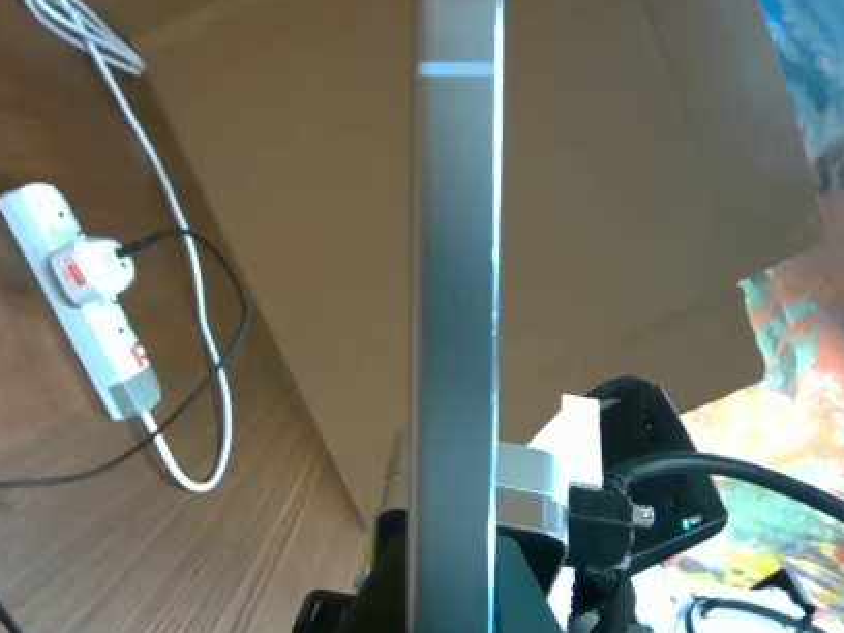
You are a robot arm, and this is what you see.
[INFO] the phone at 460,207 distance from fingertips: 5.5 centimeters
